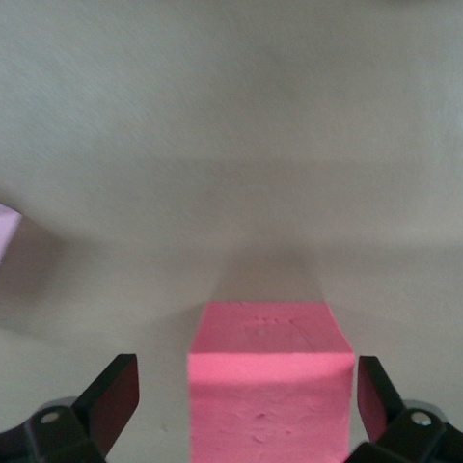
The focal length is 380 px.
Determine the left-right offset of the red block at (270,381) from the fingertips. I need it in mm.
10 to the right
